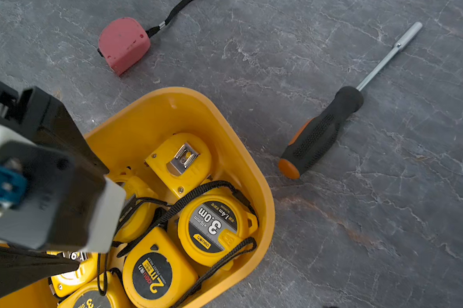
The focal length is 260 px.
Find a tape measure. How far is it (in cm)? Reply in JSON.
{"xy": [160, 274], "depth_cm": 21.9}
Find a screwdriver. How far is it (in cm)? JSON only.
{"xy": [315, 137], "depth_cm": 22.5}
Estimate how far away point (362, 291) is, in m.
0.213
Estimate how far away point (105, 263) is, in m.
0.236
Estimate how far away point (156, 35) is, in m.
0.338
